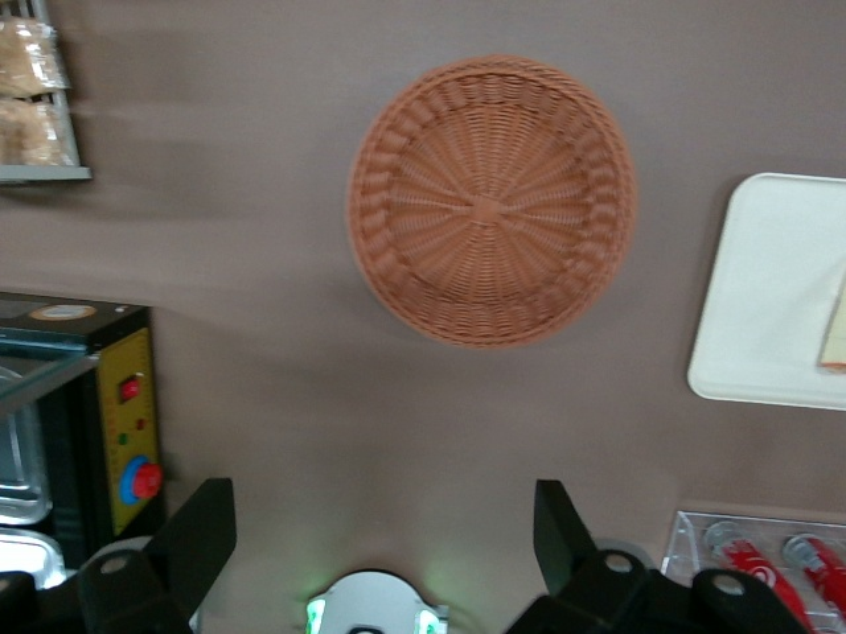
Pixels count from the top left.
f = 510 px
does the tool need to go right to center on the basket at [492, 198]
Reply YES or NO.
YES
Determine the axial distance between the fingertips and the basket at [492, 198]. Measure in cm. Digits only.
42.2
